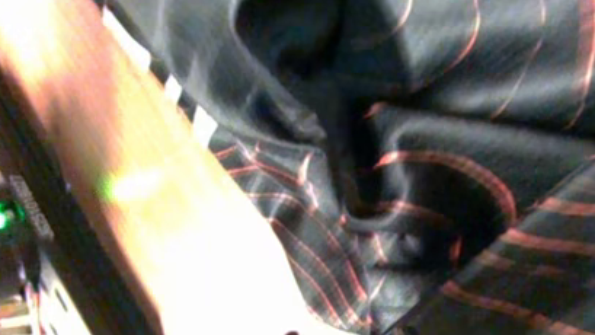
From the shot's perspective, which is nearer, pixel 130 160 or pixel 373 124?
pixel 373 124

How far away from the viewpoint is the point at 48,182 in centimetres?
29.4

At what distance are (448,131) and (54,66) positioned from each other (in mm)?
238

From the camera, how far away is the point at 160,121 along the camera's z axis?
0.206 meters

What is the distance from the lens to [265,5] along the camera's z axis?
11.1 cm

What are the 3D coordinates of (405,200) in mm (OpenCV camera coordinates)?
(25, 7, 106)

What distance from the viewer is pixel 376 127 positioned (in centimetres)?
11.1

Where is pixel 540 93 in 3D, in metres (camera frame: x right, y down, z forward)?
(0.047, -0.014, 0.088)

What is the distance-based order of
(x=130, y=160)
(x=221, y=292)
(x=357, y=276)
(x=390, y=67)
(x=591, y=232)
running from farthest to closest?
1. (x=130, y=160)
2. (x=221, y=292)
3. (x=357, y=276)
4. (x=390, y=67)
5. (x=591, y=232)

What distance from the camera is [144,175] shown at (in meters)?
0.226

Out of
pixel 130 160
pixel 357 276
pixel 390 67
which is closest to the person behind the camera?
pixel 390 67

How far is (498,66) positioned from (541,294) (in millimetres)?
47

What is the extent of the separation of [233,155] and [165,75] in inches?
2.10

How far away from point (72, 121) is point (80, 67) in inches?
1.43

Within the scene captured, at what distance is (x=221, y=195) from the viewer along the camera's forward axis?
18.6cm

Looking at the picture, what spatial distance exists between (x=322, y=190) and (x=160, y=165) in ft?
0.366

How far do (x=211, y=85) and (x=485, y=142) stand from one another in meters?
0.079

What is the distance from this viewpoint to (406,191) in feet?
0.346

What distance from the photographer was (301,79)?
11.5 cm

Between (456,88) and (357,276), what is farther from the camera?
(357,276)

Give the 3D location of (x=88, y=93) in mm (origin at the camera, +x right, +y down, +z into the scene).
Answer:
(-102, -36, 246)

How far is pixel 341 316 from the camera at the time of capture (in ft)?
0.456

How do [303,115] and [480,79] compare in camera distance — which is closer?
[480,79]
